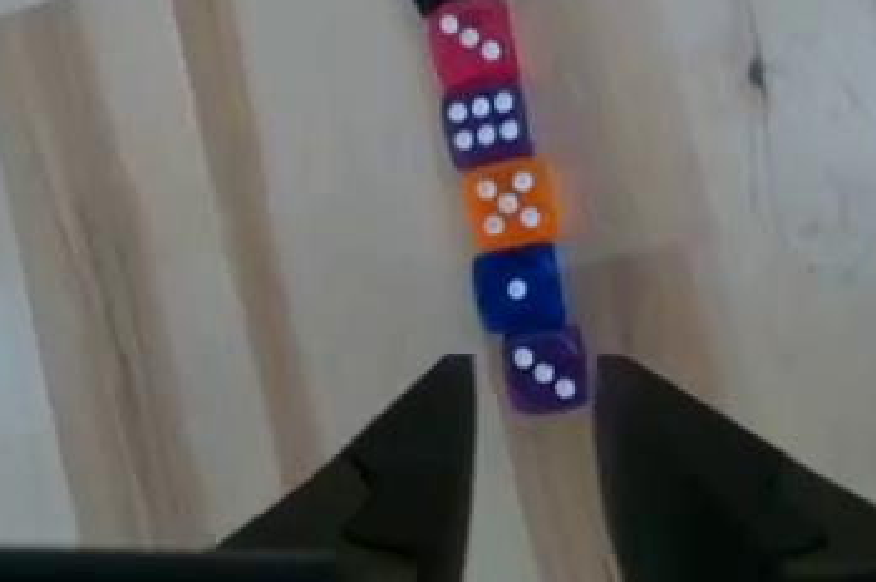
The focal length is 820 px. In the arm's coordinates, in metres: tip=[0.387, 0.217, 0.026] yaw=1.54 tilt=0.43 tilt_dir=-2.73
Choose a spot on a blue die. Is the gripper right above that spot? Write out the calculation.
Blue die: at (515, 272)
Where the gripper would land: (552, 364)
Gap right in the image ≈ -0.005 m
Gap up in the image ≈ 0.015 m
Image right, in the arm's axes = (cos(yaw), sin(yaw)) = (cos(1.54), sin(1.54)) = (0.031, 1.000)
Image up, in the arm's axes = (-sin(yaw), cos(yaw)) = (-1.000, 0.031)
Move = gap right · image right + gap up · image up = -0.005 · (0.031, 1.000) + 0.015 · (-1.000, 0.031) = (-0.015, -0.005) m
Target = tip + move = (0.387, 0.217) + (-0.015, -0.005) = (0.372, 0.212) m
Length of the move = √((-0.015)² + (-0.005)²) = 0.016 m
Lined up (within 0.02 m)? 0.016 < 0.02, so yes
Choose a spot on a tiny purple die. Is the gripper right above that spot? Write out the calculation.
Tiny purple die: at (548, 390)
Where the gripper would land: (552, 364)
Gap right in the image ≈ 0.000 m
Gap up in the image ≈ -0.004 m
Image right, in the arm's axes = (cos(yaw), sin(yaw)) = (cos(1.54), sin(1.54)) = (0.031, 1.000)
Image up, in the arm's axes = (-sin(yaw), cos(yaw)) = (-1.000, 0.031)
Move = gap right · image right + gap up · image up = 0.000 · (0.031, 1.000) + (-0.004) · (-1.000, 0.031) = (0.004, 0.000) m
Target = tip + move = (0.387, 0.217) + (0.004, 0.000) = (0.391, 0.217) m
Length of the move = √(0.004² + 0.000²) = 0.004 m
Lined up (within 0.02 m)? 0.004 < 0.02, so yes
